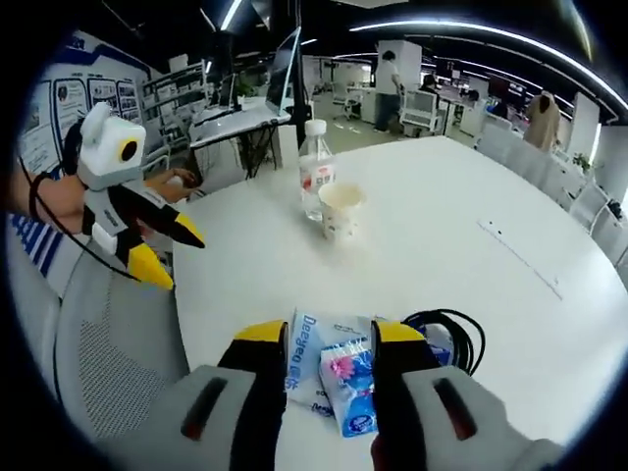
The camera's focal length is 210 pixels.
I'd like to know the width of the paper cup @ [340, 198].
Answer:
51 millimeters
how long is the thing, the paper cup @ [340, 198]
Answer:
I'd put the paper cup @ [340, 198] at 90 millimeters.
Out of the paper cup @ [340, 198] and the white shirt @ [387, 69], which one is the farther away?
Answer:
The white shirt sits farther back.
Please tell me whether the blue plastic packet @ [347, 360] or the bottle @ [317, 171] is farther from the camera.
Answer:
I'd go with the bottle.
